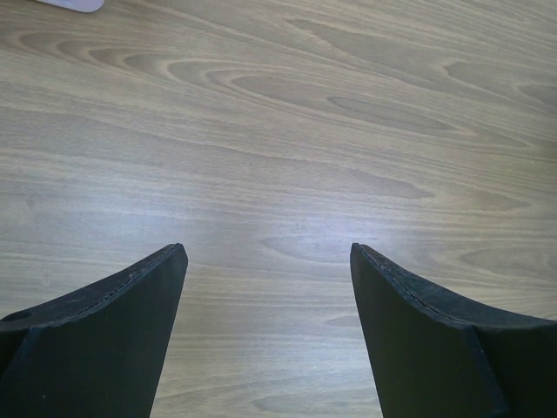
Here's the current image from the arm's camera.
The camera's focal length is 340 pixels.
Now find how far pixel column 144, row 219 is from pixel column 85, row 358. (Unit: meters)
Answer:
approx. 0.213 m
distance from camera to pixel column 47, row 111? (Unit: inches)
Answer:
approx. 10.4 in
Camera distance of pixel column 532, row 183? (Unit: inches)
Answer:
approx. 15.7 in
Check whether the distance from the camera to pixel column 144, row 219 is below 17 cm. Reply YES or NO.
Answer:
NO
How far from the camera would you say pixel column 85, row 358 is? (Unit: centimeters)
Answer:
approx. 7.4 cm
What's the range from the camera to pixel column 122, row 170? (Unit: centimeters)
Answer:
approx. 27.4 cm
